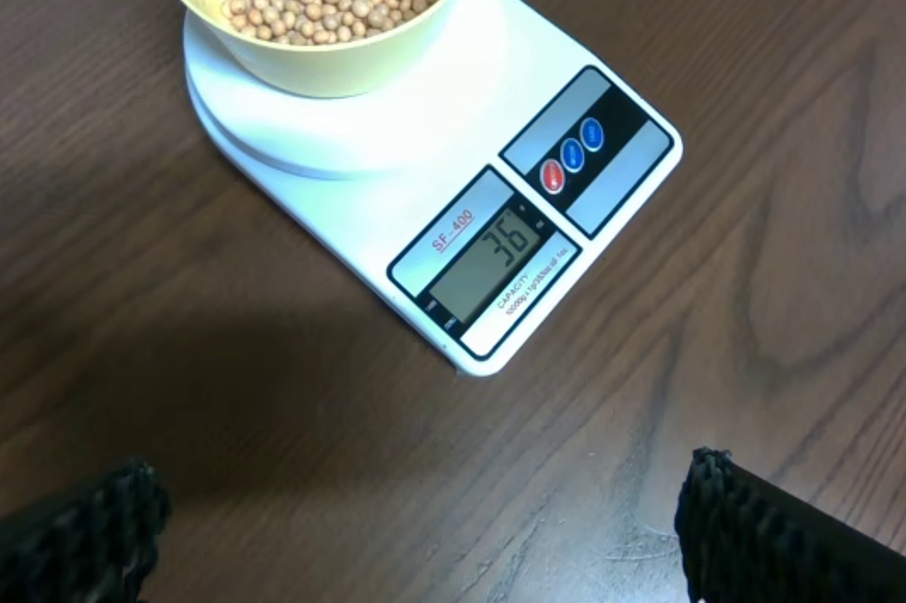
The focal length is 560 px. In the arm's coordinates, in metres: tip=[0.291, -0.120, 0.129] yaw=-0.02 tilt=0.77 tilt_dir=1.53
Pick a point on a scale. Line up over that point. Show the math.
Scale: at (465, 178)
Where the gripper would land: (415, 482)
Error right in the picture ≈ 0.020 m
Error up in the picture ≈ 0.124 m
Picture right, in the arm's axes = (cos(yaw), sin(yaw)) = (cos(-0.02), sin(-0.02)) = (1.000, -0.020)
Picture up, in the arm's axes = (-sin(yaw), cos(yaw)) = (0.020, 1.000)
Move = error right × picture right + error up × picture up = 0.020 × (1.000, -0.020) + 0.124 × (0.020, 1.000) = (0.022, 0.124) m
New position = tip + move = (0.291, -0.120) + (0.022, 0.124) = (0.313, 0.004) m
Length of the move = √(0.022² + 0.124²) = 0.126 m
Lined up to begin with (within 0.02 m)? 0.126 ≥ 0.02, so no
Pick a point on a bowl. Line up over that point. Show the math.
Bowl: at (326, 72)
Where the gripper would land: (415, 482)
Error right in the picture ≈ -0.037 m
Error up in the picture ≈ 0.148 m
Picture right, in the arm's axes = (cos(yaw), sin(yaw)) = (cos(-0.02), sin(-0.02)) = (1.000, -0.020)
Picture up, in the arm's axes = (-sin(yaw), cos(yaw)) = (0.020, 1.000)
Move = error right × picture right + error up × picture up = -0.037 × (1.000, -0.020) + 0.148 × (0.020, 1.000) = (-0.034, 0.149) m
New position = tip + move = (0.291, -0.120) + (-0.034, 0.149) = (0.257, 0.029) m
Length of the move = √((-0.034)² + 0.149²) = 0.153 m
Lined up to begin with (within 0.02 m)? 0.153 ≥ 0.02, so no
